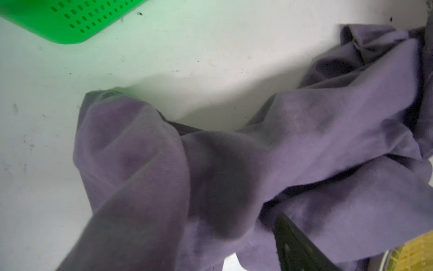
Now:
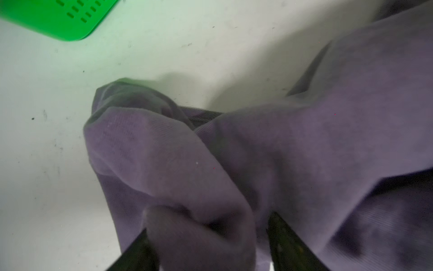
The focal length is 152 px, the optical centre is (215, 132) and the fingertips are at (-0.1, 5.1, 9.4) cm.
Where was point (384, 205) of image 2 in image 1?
[299, 200]
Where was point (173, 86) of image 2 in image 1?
[160, 101]
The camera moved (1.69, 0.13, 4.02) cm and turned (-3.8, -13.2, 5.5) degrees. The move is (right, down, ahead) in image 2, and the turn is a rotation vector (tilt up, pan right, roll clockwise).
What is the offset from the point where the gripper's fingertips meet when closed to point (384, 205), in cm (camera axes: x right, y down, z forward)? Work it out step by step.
In image 1: (299, 200)
Lens distortion: small
Without the rotation = (299, 200) rotated by (3.8, 13.2, -5.5) degrees = (356, 188)
Parallax in x = 356 - 384 = -28 px
Pixels from centre = 356 - 215 = 141 px
Depth = (focal length · move right - pixels from centre · move ahead) / parallax = (152 · 1.69 - 141 · 4.02) / (-28) = (256.88 - 566.82) / (-28) = -309.94 / (-28) = 11.1 cm
Right of the camera ≈ 12.3 cm
Down from the camera ≈ 5.0 cm
From the fingertips = (right, down, depth) - fingertips = (12.3, 5.0, 11.1) - (-0.1, 5.1, 9.4) = (12.4, -0.1, 1.7) cm
Between the fingers? no
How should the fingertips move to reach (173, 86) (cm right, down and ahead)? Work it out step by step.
In image 1: (160, 101)
Lens distortion: small
Without the rotation = (160, 101) rotated by (3.8, 13.2, -5.5) degrees = (194, 96)
Parallax in x = 194 - 173 = 21 px
Pixels from centre = 194 - 215 = -21 px
Depth = (focal length · move right - pixels from centre · move ahead) / parallax = (152 · 1.69 - (-21) · 4.02) / 21 = (256.88 - (-84.42)) / 21 = 341.3 / 21 = 16.3 cm
Right of the camera ≈ -4.5 cm
Down from the camera ≈ -4.6 cm
From the fingertips = (right, down, depth) - fingertips = (-4.5, -4.6, 16.3) - (-0.1, 5.1, 9.4) = (-4.4, -9.7, 6.9) cm
Between the fingers? no
